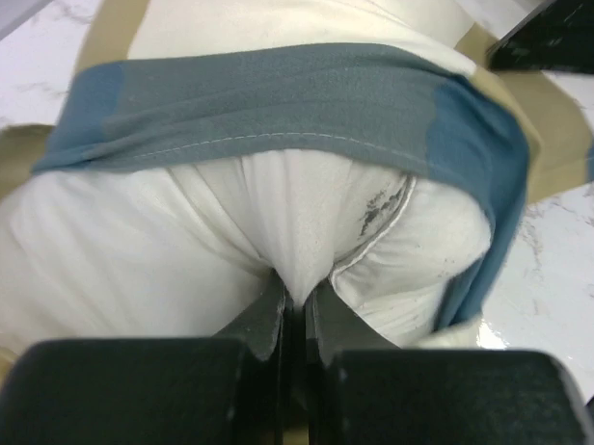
how far away is pixel (28, 76) from the camera in this shot
Measure in mm.
roughly 439 mm
how far away is pixel (508, 117) from the camera in this shot
Measure in mm.
roughly 149 mm
how far away is pixel (383, 188) from the camera in this shot
Measure in mm.
roughly 126 mm
how far away is the pillow seen at (135, 241) from the camera in this shot
Measure in mm.
roughly 133 mm
how far away is pixel (173, 174) from the camera in this shot
Measure in mm.
roughly 132 mm
how far away is pixel (520, 184) from the camera in this shot
Measure in mm.
roughly 160 mm
Compute the depth of pixel (189, 209) in camera coordinates. Measure in mm.
roughly 130 mm
What's the distance between pixel (358, 87) and the pillow seen at (135, 241) (mm)?
roughly 94 mm
